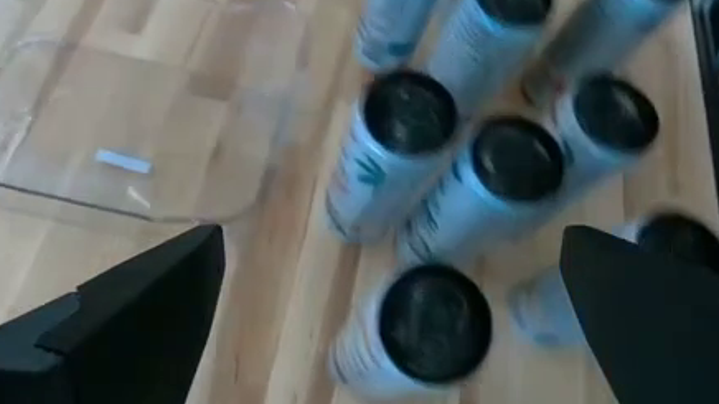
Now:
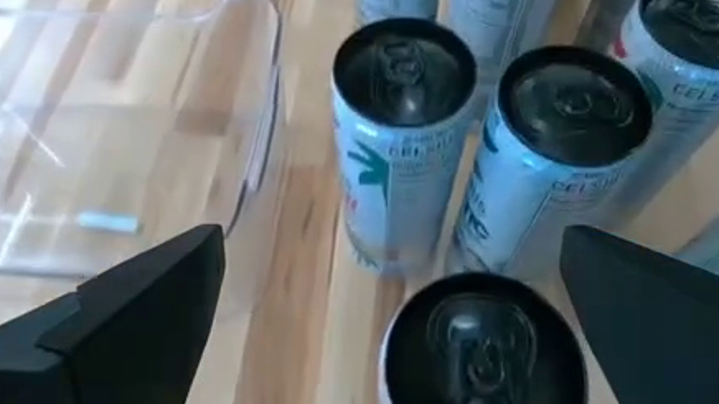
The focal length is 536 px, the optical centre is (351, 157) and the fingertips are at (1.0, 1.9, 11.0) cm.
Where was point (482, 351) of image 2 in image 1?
[432, 314]
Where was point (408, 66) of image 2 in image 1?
[413, 108]
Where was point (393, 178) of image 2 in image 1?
[385, 184]
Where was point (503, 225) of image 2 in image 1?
[451, 227]
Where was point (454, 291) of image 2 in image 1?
[425, 275]
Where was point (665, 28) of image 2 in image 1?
[585, 113]
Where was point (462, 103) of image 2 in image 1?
[444, 141]
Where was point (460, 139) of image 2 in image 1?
[435, 162]
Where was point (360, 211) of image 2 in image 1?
[350, 199]
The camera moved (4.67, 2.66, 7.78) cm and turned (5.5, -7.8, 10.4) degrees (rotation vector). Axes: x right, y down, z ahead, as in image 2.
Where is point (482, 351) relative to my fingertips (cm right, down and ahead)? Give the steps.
Same point in image 1: (432, 314)
Lens distortion: small
Without the rotation = (432, 314) rotated by (-5.5, 7.8, -10.4) degrees = (547, 353)
Disparity in x = 547 − 482 = 65 px
Pixels from centre = 547 − 351 = 196 px
Depth = (focal length × move right − pixels from centre × move ahead) / disparity = (536 × 4.67 − 196 × 7.78) / 65 = (2503.12 − 1524.88) / 65 = 978.24 / 65 = 15.0 cm
Right of the camera = (x − centre x) × depth / focal length = (482 − 351) × 15.0 / 536 = 3.7 cm
Down from the camera = (y − centre y) × depth / focal length = (351 − 157) × 15.0 / 536 = 5.4 cm
From the fingertips = (right, down, depth) − fingertips = (3.7, 5.4, 15.0) − (1.0, 1.9, 11.0) = (2.7, 3.5, 4.0) cm
Between the fingers? no
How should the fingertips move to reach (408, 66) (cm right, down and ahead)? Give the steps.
Same point in image 1: (413, 108)
Lens distortion: small
Without the rotation = (413, 108) rotated by (-5.5, 7.8, -10.4) degrees = (482, 142)
Disparity in y = 142 − 66 = 76 px
Pixels from centre = 142 − 157 = -15 px
Depth = (focal length × move down − pixels from centre × move ahead) / disparity = (536 × 2.66 − (-15) × 7.78) / 76 = (1425.76 − (-116.7)) / 76 = 1542.46 / 76 = 20.3 cm
Right of the camera = (x − centre x) × depth / focal length = (408 − 351) × 20.3 / 536 = 2.2 cm
Down from the camera = (y − centre y) × depth / focal length = (66 − 157) × 20.3 / 536 = -3.4 cm
From the fingertips = (right, down, depth) − fingertips = (2.2, -3.4, 20.3) − (1.0, 1.9, 11.0) = (1.2, -5.3, 9.3) cm
Between the fingers? no
